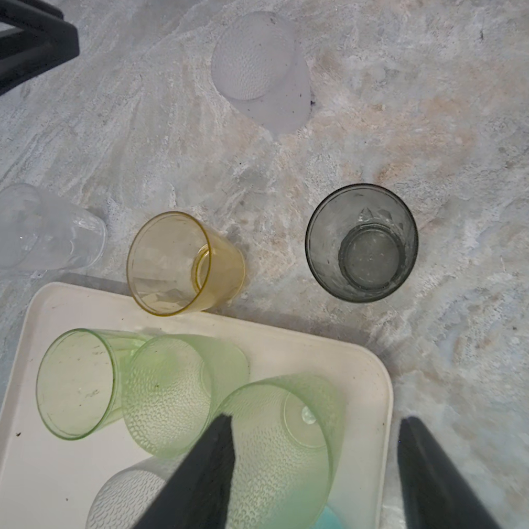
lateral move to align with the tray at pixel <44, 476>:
263mm to the left.
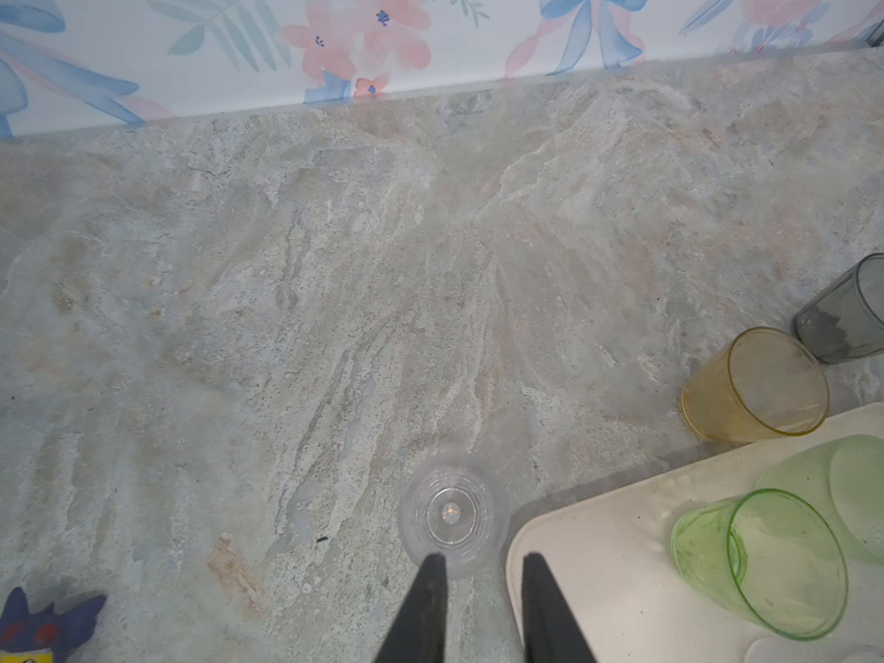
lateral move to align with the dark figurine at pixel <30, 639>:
255mm to the left.
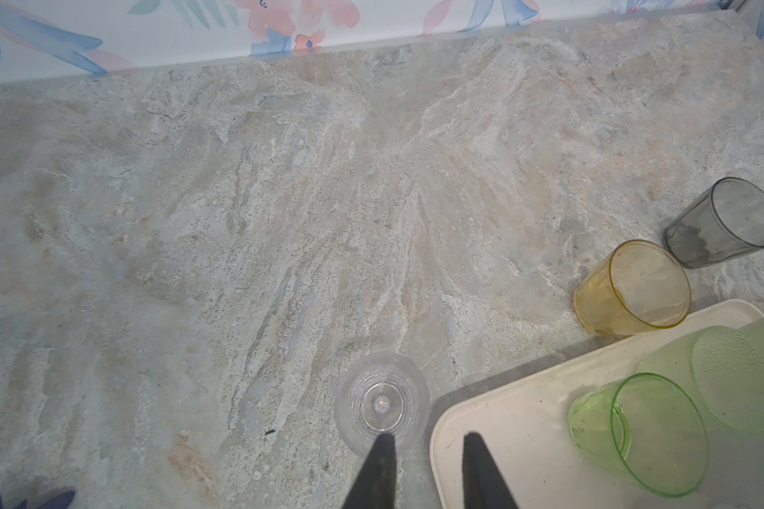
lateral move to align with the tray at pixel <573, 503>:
119mm to the right.
